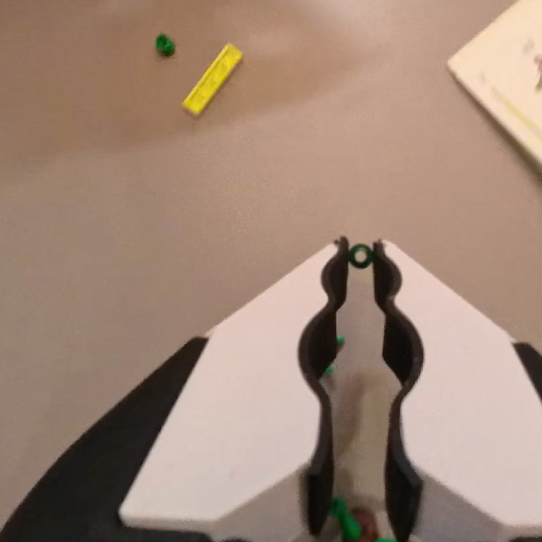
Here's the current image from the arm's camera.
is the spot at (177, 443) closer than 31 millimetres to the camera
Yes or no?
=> no
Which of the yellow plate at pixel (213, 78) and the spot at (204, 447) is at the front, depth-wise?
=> the spot at (204, 447)
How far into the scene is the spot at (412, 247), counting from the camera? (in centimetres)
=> 20.7 centimetres
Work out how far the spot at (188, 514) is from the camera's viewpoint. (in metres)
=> 0.066 metres
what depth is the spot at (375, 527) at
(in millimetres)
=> 198 millimetres
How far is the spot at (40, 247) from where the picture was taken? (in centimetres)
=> 23.1 centimetres
